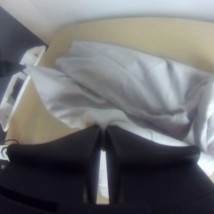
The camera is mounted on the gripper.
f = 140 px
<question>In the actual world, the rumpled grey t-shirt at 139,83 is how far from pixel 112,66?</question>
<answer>9.4 cm.</answer>
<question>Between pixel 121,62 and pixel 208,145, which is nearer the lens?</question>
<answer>Pixel 208,145.</answer>
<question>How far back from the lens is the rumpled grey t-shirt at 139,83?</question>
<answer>29.7 cm.</answer>
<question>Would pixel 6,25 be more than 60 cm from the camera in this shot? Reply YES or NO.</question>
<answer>YES.</answer>
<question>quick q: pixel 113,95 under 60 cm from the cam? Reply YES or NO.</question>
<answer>YES.</answer>
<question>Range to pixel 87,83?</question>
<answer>37.7 cm.</answer>
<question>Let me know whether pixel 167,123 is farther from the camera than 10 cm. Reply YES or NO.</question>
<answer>YES.</answer>
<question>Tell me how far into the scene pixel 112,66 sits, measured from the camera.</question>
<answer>34.7 cm.</answer>
